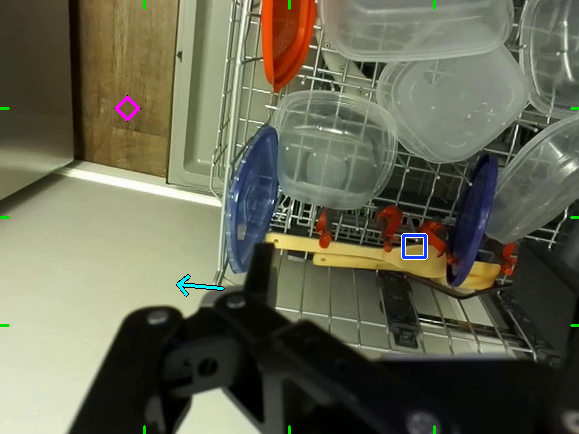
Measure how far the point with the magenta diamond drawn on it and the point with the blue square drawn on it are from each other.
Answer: About 0.86 m apart.
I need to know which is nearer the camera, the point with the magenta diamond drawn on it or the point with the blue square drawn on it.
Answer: I'd say the point with the blue square drawn on it.
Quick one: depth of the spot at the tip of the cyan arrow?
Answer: That's 0.84 m.
